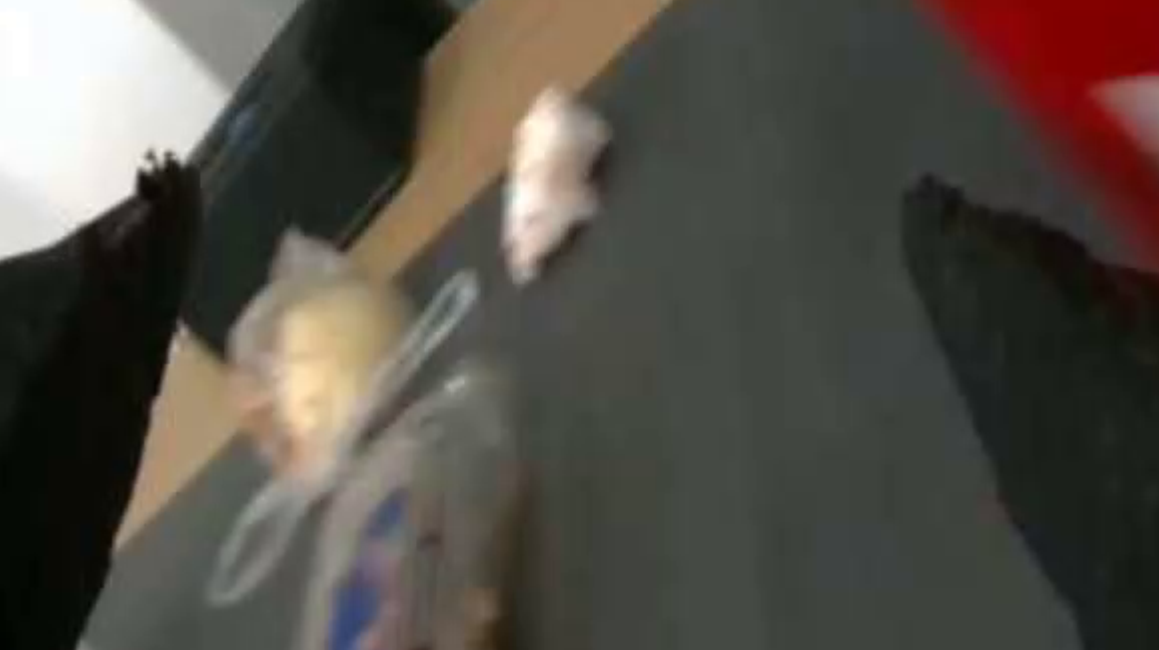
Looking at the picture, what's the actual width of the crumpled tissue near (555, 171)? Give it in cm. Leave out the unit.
4.4
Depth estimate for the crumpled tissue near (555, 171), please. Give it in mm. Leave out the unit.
431
